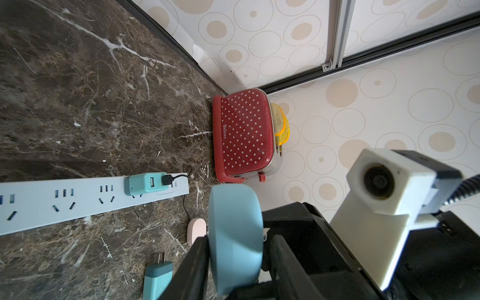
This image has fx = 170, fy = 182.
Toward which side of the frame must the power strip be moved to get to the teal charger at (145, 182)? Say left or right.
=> right
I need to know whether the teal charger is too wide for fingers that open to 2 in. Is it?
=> no
